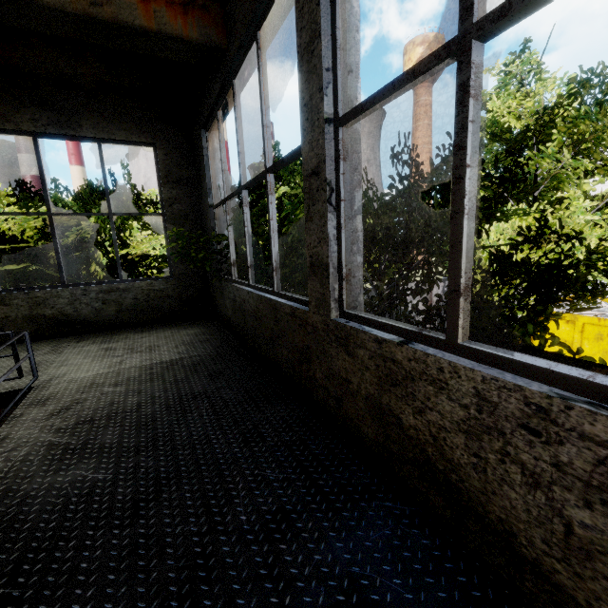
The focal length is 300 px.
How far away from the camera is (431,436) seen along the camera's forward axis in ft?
5.01

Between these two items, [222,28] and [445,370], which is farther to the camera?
[222,28]

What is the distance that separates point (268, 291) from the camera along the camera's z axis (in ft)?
11.7

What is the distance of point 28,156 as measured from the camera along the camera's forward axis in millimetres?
60406

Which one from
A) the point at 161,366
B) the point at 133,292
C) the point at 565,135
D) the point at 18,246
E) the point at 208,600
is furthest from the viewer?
the point at 18,246

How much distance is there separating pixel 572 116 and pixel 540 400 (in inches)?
334

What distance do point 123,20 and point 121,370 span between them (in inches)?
152

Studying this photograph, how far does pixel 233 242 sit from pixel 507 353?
171 inches

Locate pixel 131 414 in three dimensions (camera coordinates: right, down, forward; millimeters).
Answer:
(-1600, 1027, 2820)

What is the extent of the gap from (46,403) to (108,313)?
3.17 m

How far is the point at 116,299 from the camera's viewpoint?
19.6 ft

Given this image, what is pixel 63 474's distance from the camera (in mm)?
2084

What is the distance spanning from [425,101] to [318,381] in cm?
7271

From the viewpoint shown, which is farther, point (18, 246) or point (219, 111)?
point (18, 246)

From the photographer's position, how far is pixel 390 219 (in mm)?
6160

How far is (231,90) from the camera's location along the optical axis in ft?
13.1

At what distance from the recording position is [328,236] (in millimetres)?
2141

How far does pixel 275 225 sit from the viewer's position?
3277mm

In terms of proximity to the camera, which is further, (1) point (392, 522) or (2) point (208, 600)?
(1) point (392, 522)

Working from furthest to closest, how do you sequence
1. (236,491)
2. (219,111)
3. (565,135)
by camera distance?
(565,135) > (219,111) > (236,491)

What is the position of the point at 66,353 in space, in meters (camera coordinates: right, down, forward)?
(-3.68, 0.77, 4.70)

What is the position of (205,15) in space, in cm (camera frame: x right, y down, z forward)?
(-110, -322, 339)

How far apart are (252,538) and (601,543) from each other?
1417 mm
